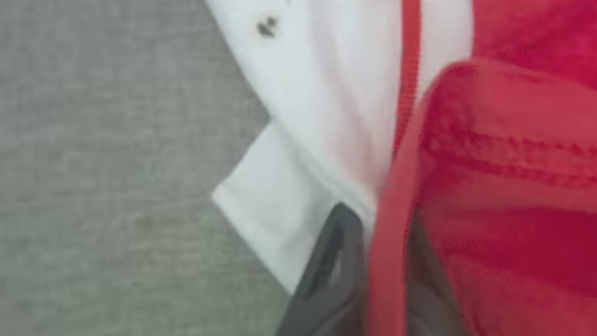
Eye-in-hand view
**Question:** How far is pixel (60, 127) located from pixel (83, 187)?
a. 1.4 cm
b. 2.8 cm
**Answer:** a. 1.4 cm

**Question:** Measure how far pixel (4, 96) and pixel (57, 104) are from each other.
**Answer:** 1.2 cm.

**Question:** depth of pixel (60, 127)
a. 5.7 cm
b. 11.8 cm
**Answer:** b. 11.8 cm

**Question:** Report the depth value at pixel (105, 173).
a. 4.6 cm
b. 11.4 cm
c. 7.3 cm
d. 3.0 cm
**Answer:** b. 11.4 cm

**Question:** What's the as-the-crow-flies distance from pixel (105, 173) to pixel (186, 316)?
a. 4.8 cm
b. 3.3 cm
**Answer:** b. 3.3 cm

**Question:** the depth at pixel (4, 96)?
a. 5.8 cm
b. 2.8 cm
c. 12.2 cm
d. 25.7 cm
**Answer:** c. 12.2 cm

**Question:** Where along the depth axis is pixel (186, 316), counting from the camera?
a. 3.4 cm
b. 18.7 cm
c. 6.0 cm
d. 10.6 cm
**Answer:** d. 10.6 cm

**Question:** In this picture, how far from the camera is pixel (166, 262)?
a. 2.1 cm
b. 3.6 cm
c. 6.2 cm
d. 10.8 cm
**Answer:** d. 10.8 cm

